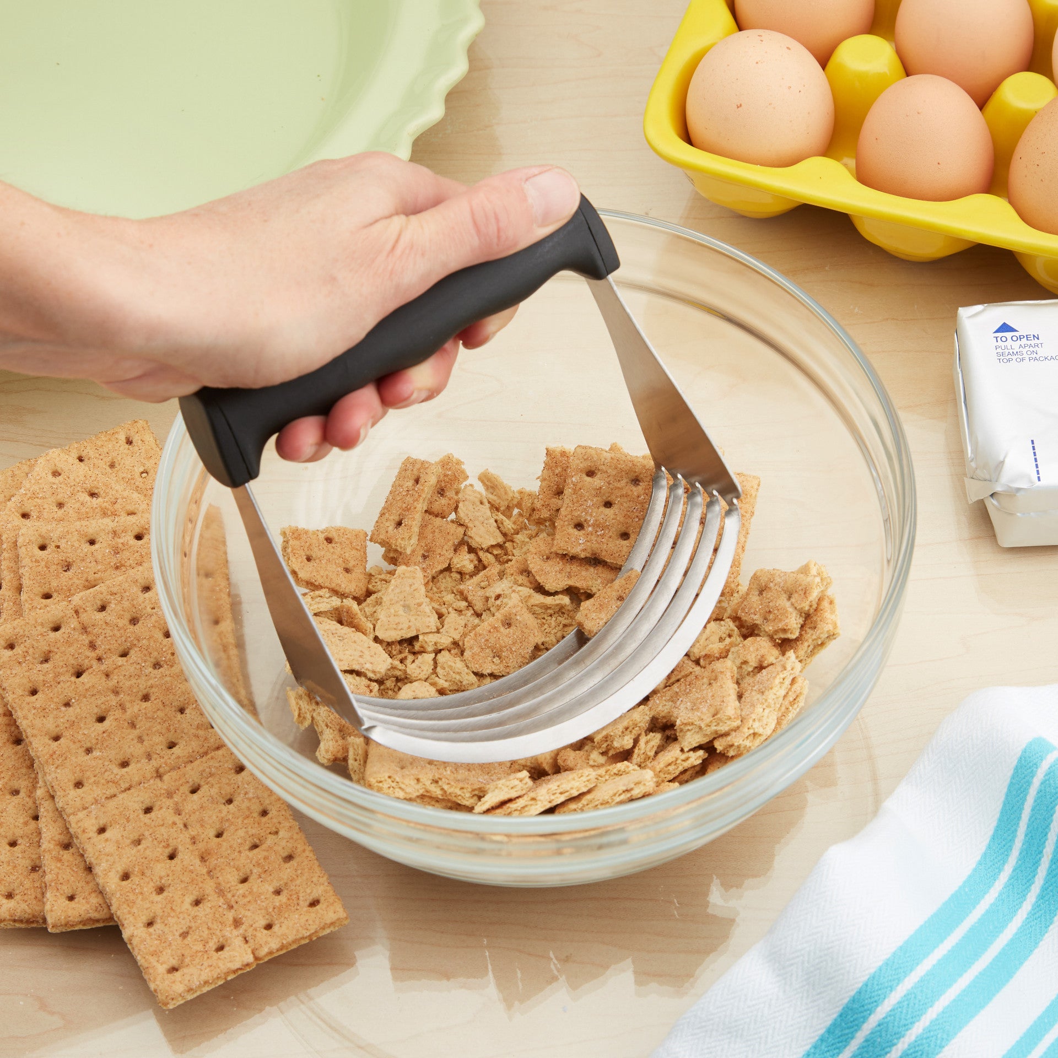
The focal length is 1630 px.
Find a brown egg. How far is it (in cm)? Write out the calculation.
Pixel: (760, 101)
Endpoints: (690, 84), (833, 118)
Apparent span = √((833 − 690)² + (118 − 84)²) = 147 px
Actual span ≈ 4.8 cm
Distance = focal length × actual span ÷ apparent span = 1630 × 4.8 ÷ 147 = 53.2 cm
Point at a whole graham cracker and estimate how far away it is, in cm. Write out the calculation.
Pixel: (146, 783)
Endpoints: (54, 608), (251, 964)
Apparent span = √((251 − 54)² + (964 − 608)²) = 407 px
Actual span ≈ 10.9 cm
Distance = focal length × actual span ÷ apparent span = 1630 × 10.9 ÷ 407 = 43.7 cm
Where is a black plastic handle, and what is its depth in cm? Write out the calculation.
Pixel: (389, 345)
Endpoints: (196, 447), (605, 227)
Apparent span = √((605 − 196)² + (447 − 227)²) = 464 px
Actual span ≈ 11.6 cm
Distance = focal length × actual span ÷ apparent span = 1630 × 11.6 ÷ 464 = 40.8 cm
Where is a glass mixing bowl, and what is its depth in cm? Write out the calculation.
Pixel: (506, 430)
Endpoints: (210, 715), (881, 393)
Apparent span = √((881 − 210)² + (715 − 393)²) = 744 px
Actual span ≈ 22.7 cm
Distance = focal length × actual span ÷ apparent span = 1630 × 22.7 ÷ 744 = 49.7 cm
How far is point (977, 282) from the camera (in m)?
0.553
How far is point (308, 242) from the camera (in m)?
0.398
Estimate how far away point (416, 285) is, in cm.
40.7
